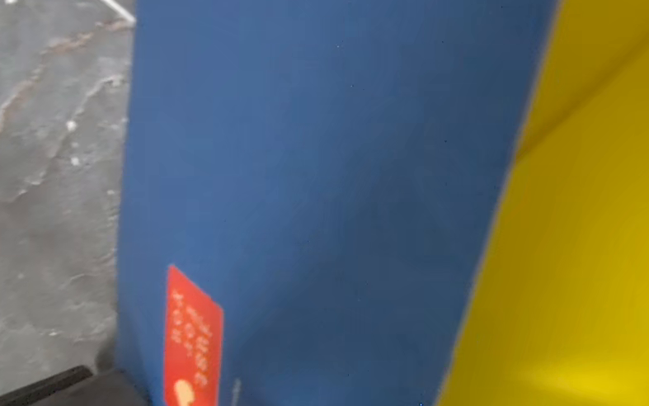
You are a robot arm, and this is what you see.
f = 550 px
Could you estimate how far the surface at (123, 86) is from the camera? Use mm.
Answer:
143 mm
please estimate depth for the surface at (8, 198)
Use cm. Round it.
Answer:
17 cm
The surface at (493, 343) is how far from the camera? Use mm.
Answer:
117 mm
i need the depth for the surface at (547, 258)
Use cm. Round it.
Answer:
11 cm
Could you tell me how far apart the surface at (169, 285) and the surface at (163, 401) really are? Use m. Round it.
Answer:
0.03 m
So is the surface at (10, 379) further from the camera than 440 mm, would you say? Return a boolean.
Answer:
false
